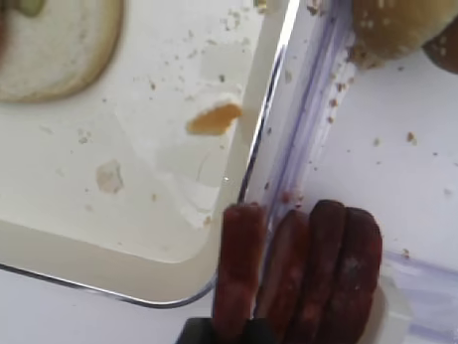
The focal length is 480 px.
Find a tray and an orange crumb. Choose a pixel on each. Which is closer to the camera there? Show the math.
Tray: pixel (57, 234), depth ~ 22.3 cm
Orange crumb: pixel (214, 119), depth ~ 20.0 cm
Comparison: 20.0 < 22.3
Closer: orange crumb
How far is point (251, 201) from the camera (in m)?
0.213
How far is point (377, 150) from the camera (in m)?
0.202
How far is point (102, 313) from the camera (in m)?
0.236
